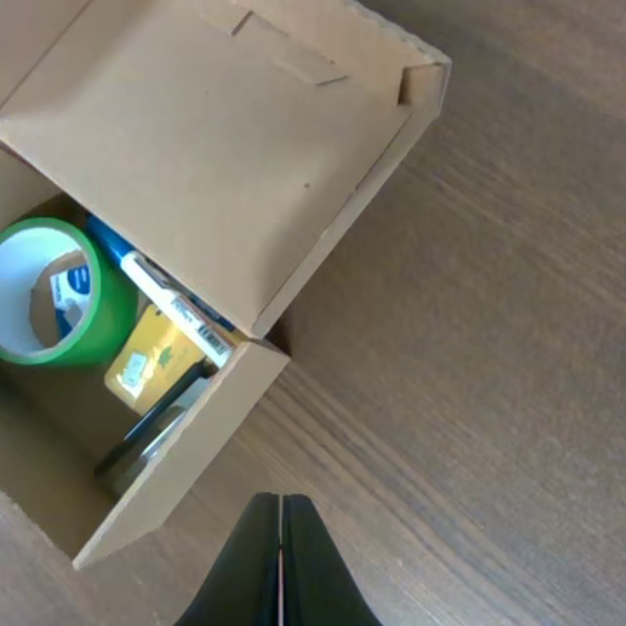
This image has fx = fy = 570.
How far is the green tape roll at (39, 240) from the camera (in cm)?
34.6
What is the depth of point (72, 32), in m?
0.30
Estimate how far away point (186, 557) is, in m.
0.35
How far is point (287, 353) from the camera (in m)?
0.35
